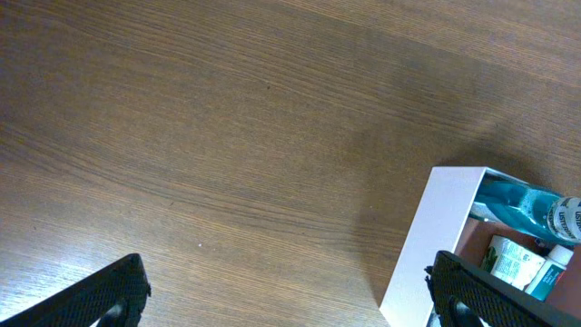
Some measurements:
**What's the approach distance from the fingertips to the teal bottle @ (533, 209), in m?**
0.118 meters.

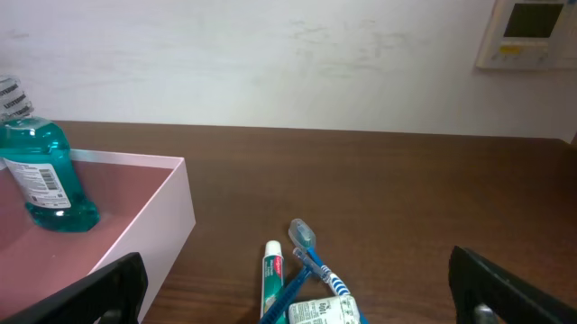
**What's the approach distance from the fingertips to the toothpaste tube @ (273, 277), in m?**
0.127 meters.

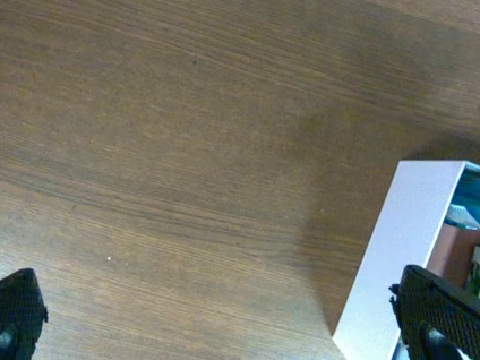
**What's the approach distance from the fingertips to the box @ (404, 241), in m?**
0.172 meters.

